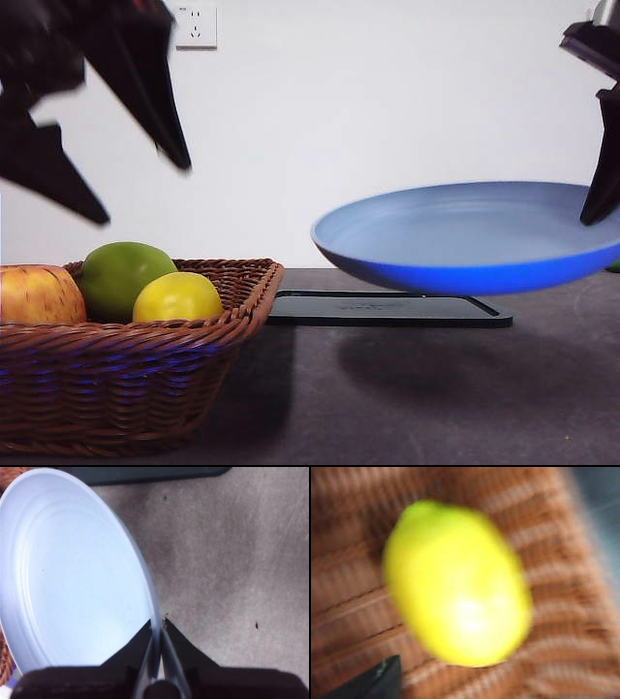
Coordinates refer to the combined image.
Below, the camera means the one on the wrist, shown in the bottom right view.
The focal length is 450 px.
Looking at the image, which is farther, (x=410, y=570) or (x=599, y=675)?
(x=599, y=675)

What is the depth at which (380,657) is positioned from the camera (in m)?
0.223

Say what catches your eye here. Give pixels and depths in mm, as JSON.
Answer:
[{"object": "lemon", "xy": [457, 584], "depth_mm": 183}]

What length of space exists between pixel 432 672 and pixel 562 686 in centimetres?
7.0

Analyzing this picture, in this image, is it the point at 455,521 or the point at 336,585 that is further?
the point at 336,585

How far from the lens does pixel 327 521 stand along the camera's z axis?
8.66 inches

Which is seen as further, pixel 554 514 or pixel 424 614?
pixel 554 514

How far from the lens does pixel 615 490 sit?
290 millimetres

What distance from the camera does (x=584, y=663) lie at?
22.5 cm

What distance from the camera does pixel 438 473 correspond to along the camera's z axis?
24.1 cm

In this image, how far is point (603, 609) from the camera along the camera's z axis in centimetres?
20.8

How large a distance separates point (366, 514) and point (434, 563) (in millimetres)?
61

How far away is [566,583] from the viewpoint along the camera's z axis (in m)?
0.216

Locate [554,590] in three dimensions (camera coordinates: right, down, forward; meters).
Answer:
(0.045, 0.004, 0.222)

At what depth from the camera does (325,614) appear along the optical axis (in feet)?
0.709

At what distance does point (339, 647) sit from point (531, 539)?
104 mm

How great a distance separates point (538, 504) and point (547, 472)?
15 mm

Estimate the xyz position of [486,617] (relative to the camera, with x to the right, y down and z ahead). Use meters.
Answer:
(0.009, 0.014, 0.186)
